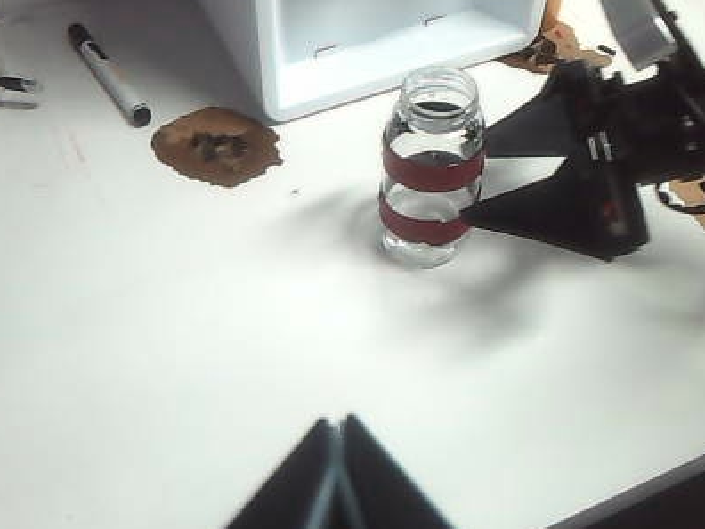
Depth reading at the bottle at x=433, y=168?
Estimated at 47.3 centimetres.
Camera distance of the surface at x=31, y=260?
It's 55.9 centimetres away.
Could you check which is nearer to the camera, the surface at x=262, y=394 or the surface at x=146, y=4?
The surface at x=262, y=394 is in front.
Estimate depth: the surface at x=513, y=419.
It's about 47.7 centimetres away.
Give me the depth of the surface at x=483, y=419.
Looks like 47.7 centimetres.
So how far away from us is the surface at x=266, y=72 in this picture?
Somewhere near 60.7 centimetres.
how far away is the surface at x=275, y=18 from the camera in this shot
The surface at x=275, y=18 sits about 57.8 centimetres away.
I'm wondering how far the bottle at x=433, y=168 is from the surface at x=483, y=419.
About 15.0 centimetres, straight-line.
